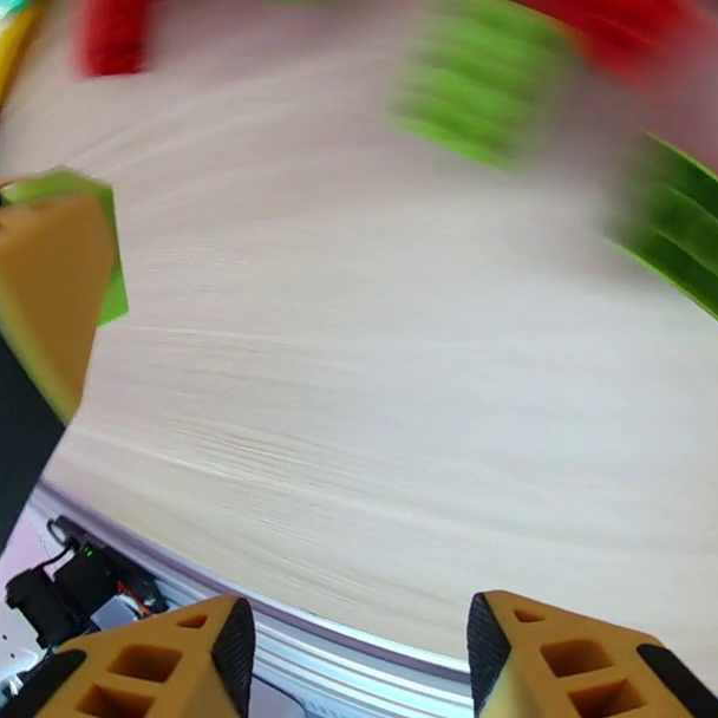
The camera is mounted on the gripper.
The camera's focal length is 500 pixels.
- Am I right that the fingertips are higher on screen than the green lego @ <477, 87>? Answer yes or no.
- No.
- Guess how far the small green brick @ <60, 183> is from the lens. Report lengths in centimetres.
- Roughly 8.4cm.
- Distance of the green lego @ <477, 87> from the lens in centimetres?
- Roughly 11.0cm.
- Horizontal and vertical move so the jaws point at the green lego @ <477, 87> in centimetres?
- 3.0cm to the right / 9.9cm up.
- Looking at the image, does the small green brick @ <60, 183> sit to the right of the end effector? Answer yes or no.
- No.
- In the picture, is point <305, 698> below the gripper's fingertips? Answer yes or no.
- Yes.
